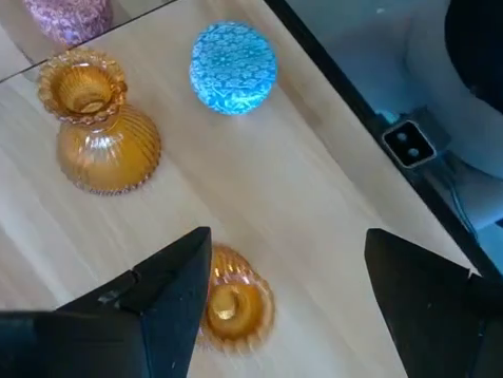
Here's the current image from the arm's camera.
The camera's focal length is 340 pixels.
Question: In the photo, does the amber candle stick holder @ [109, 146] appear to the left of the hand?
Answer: Yep.

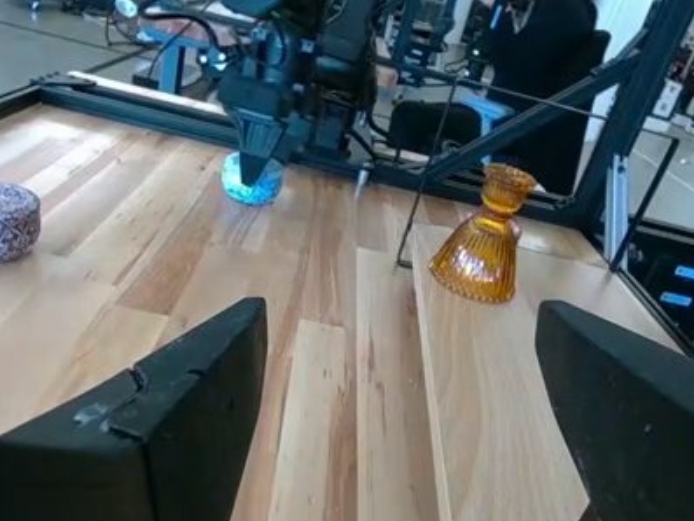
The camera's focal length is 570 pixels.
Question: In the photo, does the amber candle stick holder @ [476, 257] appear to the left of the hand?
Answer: Nope.

